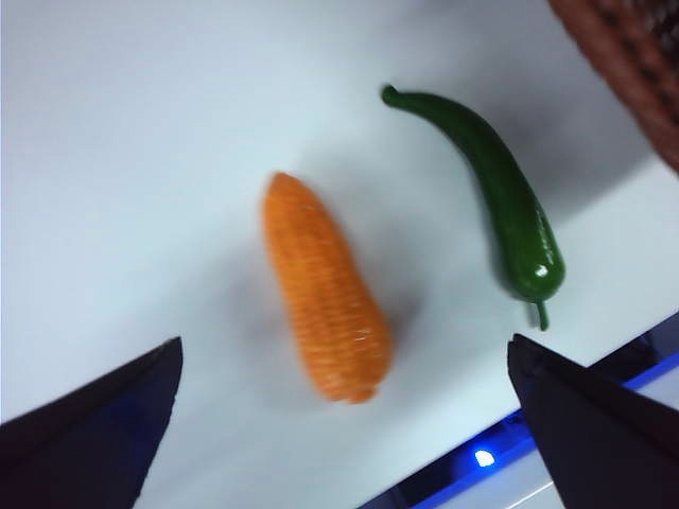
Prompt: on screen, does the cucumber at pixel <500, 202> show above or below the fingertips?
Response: Above.

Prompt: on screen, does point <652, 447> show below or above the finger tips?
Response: Below.

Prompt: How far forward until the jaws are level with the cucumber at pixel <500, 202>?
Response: Roughly 15.4 centimeters.

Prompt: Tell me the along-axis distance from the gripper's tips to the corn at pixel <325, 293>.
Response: Roughly 11.8 centimeters.

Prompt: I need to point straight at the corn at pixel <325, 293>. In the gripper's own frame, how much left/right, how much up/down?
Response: 1.2 centimeters left and 3.7 centimeters down.

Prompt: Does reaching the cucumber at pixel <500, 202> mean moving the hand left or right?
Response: Right.

